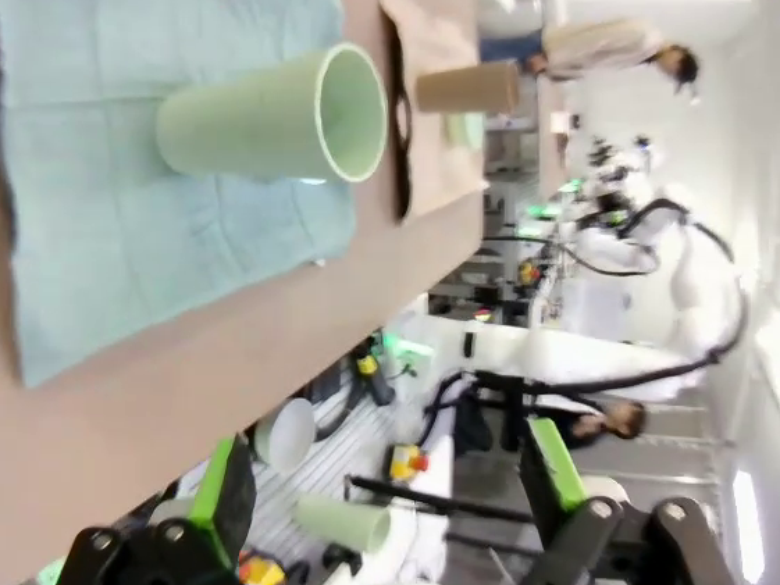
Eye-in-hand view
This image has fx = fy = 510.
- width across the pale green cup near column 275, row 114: 7 cm
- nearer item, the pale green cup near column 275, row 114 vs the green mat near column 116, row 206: The pale green cup
